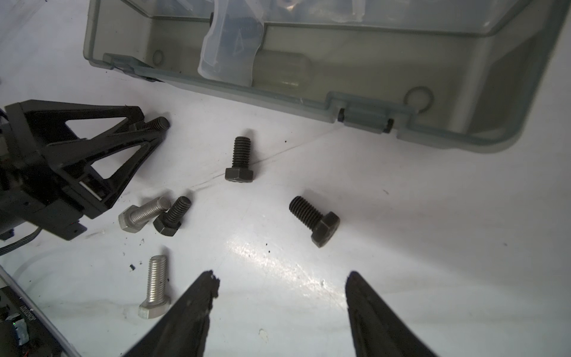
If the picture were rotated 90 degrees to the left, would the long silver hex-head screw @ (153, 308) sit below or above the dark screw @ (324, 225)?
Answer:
below
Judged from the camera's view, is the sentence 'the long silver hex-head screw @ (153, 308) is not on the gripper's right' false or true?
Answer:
true
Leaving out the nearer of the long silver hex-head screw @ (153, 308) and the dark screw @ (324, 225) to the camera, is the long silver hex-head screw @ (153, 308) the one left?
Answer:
yes
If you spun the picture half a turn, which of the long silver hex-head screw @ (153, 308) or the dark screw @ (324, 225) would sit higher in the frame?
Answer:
the long silver hex-head screw
